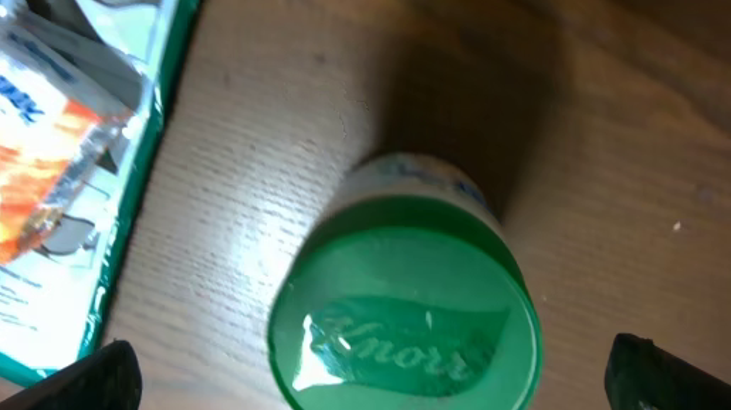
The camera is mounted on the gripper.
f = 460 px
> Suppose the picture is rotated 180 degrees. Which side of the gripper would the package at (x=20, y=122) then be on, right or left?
right
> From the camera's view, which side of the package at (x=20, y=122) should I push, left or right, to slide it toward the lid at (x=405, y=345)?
left
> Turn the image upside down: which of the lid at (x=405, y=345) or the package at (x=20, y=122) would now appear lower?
the package
